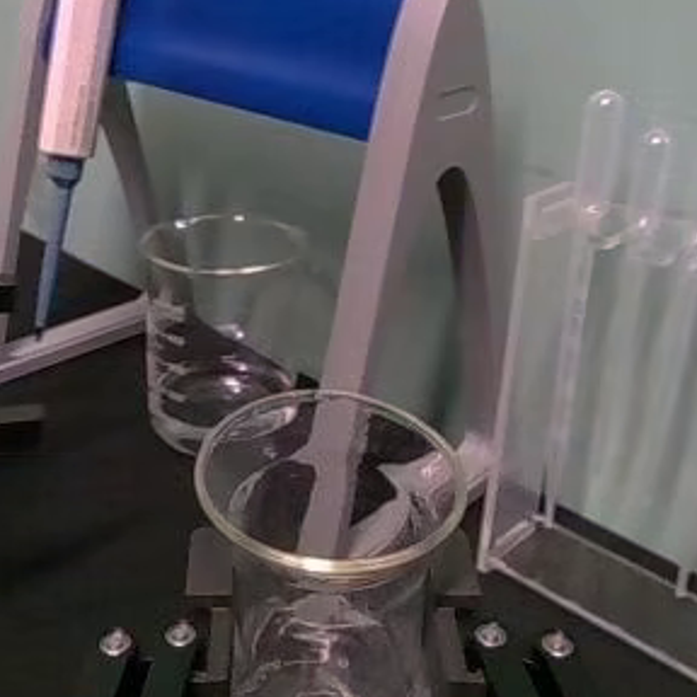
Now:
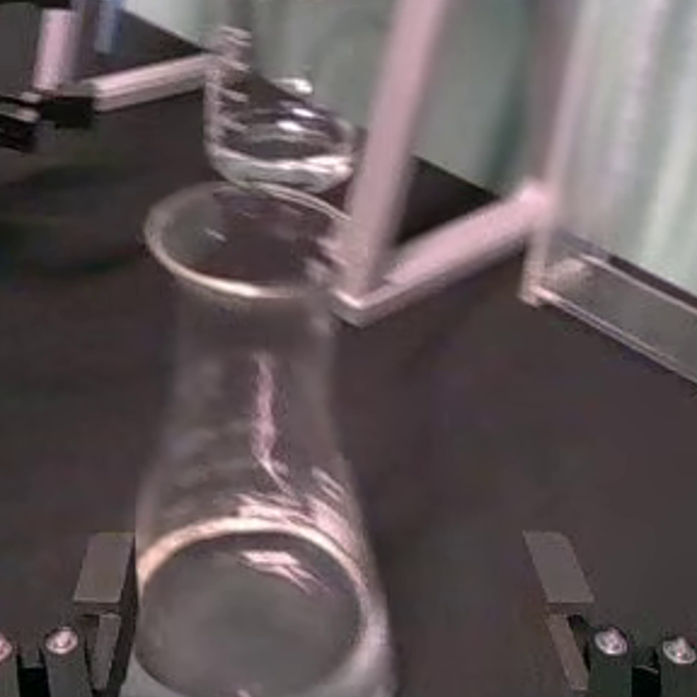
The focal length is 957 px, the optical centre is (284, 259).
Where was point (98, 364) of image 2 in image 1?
[48, 693]
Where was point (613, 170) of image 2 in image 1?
[552, 441]
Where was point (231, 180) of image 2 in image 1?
[173, 448]
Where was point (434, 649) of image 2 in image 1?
out of view
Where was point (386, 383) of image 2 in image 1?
hidden
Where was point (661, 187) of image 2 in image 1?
[598, 444]
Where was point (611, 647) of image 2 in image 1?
on the gripper
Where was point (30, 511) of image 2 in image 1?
out of view
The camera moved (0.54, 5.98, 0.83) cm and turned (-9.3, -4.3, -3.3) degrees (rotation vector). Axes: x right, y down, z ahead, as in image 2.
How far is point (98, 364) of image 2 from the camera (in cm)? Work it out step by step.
In image 1: (48, 693)
Lens distortion: small
Without the rotation = (48, 693) rotated by (9.3, 4.3, 3.3) degrees = (115, 501)
Shift in y = 501 - 364 = 137 px
Pixels from centre = 501 - 259 = 242 px
Depth = (focal length · move down - pixels from centre · move ahead) / shift = (957 · 5.98 - 242 · 0.83) / 137 = (5722.86 - 200.86) / 137 = 5522 / 137 = 40.3 cm
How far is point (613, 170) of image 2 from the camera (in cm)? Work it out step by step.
In image 1: (552, 441)
Lens distortion: small
Without the rotation = (552, 441) rotated by (9.3, 4.3, 3.3) degrees = (619, 303)
Shift in y = 303 - 170 = 133 px
Pixels from centre = 303 - 259 = 44 px
Depth = (focal length · move down - pixels from centre · move ahead) / shift = (957 · 5.98 - 44 · 0.83) / 133 = (5722.86 - 36.52) / 133 = 5686.34 / 133 = 42.8 cm
